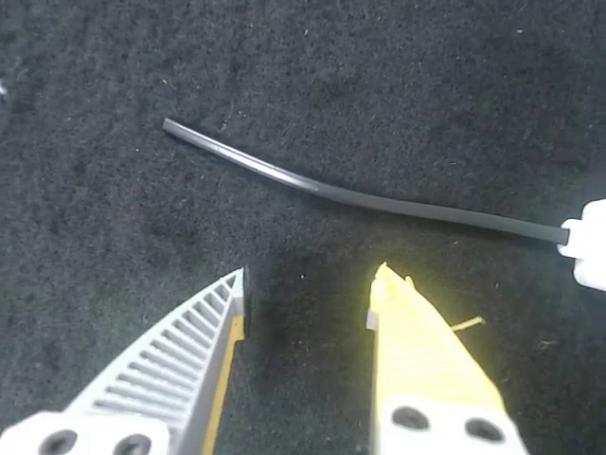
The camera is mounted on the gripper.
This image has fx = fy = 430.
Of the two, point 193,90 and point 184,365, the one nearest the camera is point 184,365.
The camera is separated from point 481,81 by 13.6 centimeters.
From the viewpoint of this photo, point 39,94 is 13.6 centimeters away.
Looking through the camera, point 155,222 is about 13.3 centimeters away.
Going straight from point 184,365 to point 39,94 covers 10.2 centimeters.
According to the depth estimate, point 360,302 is 13.3 centimeters from the camera.
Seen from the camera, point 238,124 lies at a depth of 13.4 centimeters.
